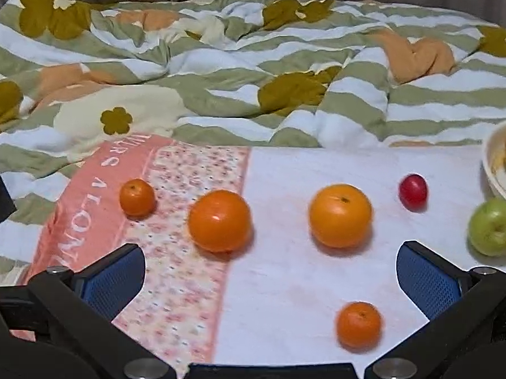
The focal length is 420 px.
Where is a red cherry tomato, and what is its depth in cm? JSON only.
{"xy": [412, 191], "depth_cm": 40.1}
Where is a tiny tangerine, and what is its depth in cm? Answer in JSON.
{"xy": [138, 198], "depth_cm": 40.3}
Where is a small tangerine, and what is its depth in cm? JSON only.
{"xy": [358, 325], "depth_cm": 28.7}
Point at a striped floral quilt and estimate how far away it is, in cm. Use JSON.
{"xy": [272, 75], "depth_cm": 97.0}
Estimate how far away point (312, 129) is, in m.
0.754
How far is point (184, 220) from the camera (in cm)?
41.0
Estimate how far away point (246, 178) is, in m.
0.454
